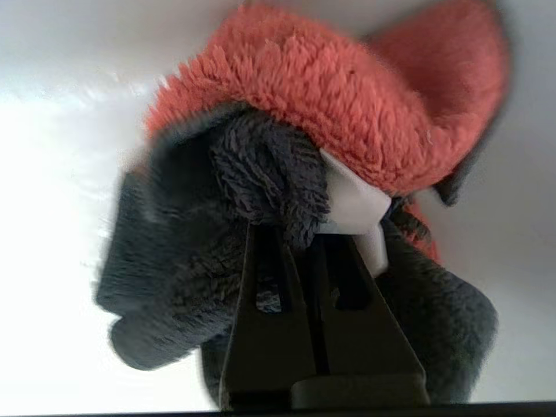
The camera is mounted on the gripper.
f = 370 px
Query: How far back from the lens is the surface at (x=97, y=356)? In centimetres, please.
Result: 19.7 centimetres
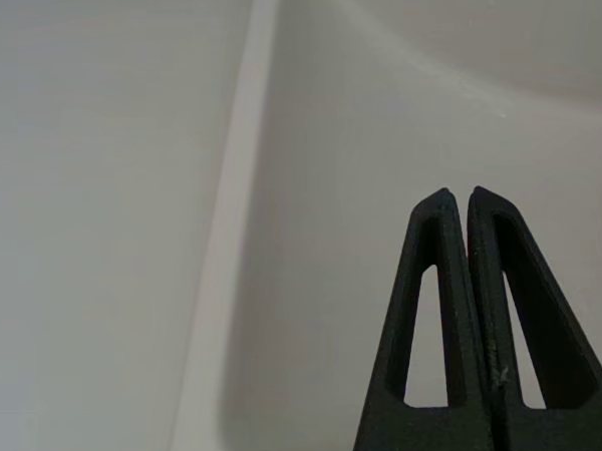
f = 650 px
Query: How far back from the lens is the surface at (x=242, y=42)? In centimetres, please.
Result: 45.3 centimetres
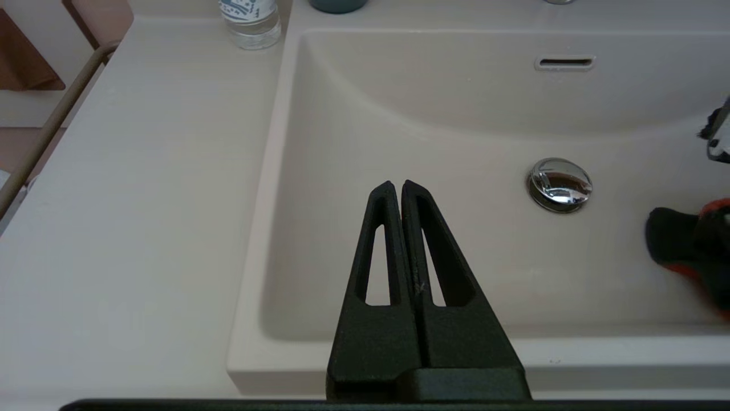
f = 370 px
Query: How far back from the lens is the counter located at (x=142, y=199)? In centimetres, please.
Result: 36.8 centimetres
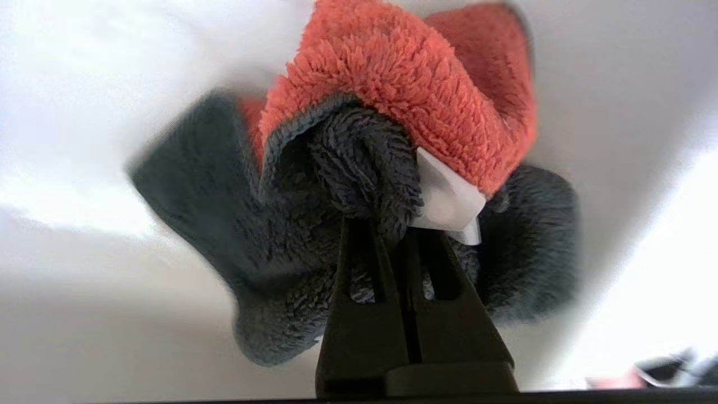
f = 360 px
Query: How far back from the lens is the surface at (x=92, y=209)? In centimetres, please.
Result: 17.4 centimetres
